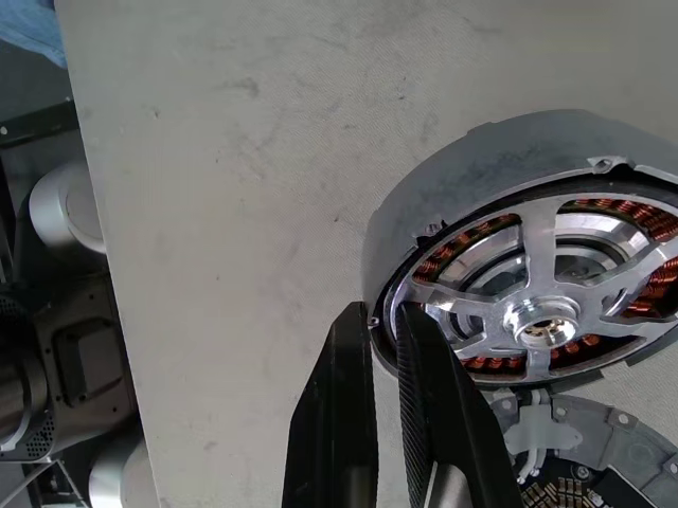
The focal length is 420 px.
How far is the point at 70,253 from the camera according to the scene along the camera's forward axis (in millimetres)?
346

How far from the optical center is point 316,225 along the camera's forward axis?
0.597ft

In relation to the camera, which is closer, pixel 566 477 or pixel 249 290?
pixel 566 477

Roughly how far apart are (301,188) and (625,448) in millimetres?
142

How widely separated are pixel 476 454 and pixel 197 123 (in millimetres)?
177

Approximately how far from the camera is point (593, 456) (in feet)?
0.377

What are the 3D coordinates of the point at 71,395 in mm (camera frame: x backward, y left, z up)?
(-324, 207, -112)

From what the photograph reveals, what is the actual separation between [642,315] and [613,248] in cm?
2.6

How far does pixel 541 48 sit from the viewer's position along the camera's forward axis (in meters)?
0.147

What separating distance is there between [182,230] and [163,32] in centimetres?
9.0

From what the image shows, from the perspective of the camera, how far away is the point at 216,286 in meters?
0.198

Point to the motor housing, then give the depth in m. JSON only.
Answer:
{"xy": [445, 195], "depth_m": 0.084}

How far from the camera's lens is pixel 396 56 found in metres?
0.163

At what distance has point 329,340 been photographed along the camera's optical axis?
0.269ft

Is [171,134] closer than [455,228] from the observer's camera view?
No

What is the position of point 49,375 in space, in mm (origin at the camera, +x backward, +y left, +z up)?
(-315, 218, -94)

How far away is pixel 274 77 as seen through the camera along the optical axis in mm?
178

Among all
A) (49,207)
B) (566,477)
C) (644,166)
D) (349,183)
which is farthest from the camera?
(49,207)
